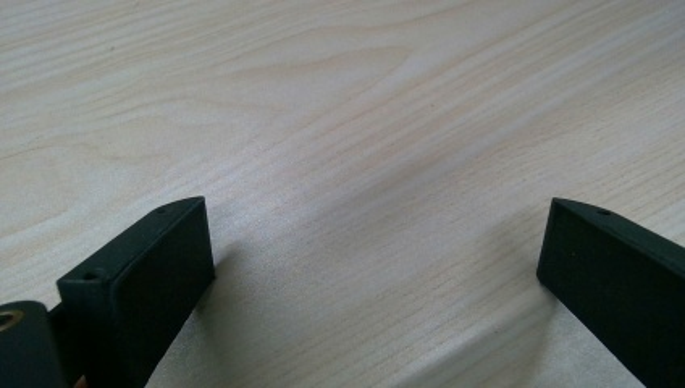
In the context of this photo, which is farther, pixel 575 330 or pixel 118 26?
pixel 118 26

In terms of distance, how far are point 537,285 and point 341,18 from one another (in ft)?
0.51

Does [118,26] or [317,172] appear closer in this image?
[317,172]

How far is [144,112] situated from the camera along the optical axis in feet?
0.53

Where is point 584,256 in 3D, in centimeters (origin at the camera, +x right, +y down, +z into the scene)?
(5.8, 1.5, 8.3)

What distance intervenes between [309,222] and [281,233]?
0.037ft

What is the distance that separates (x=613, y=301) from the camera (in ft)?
0.25

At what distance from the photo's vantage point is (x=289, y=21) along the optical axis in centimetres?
18.3

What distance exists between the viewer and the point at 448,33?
0.591 ft

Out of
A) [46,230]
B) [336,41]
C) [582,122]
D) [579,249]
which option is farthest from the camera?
[336,41]

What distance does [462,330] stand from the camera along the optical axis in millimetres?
118

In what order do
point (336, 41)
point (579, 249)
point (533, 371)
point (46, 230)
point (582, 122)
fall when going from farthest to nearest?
point (336, 41), point (582, 122), point (46, 230), point (533, 371), point (579, 249)

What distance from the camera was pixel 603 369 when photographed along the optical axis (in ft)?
0.37

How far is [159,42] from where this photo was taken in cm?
18.0

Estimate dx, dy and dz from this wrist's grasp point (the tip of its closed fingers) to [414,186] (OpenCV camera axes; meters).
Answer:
(0.019, -0.011, 0.029)

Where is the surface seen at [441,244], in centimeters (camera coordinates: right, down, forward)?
(3.7, 1.9, 13.1)

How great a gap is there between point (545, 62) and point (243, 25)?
0.15 metres

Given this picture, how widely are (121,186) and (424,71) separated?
0.14 m

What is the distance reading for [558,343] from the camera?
11.6 centimetres

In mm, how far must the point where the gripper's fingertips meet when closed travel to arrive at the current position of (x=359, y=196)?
28

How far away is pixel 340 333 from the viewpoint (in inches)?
4.62

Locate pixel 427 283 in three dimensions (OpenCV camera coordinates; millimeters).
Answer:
(30, 32, 125)

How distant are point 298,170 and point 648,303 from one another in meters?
0.12

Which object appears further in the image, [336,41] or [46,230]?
[336,41]

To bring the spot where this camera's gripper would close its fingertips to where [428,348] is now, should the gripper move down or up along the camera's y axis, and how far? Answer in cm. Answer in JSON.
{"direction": "down", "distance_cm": 4.3}

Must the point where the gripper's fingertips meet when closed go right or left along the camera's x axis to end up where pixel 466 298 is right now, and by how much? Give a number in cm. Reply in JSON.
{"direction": "right", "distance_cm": 3.4}
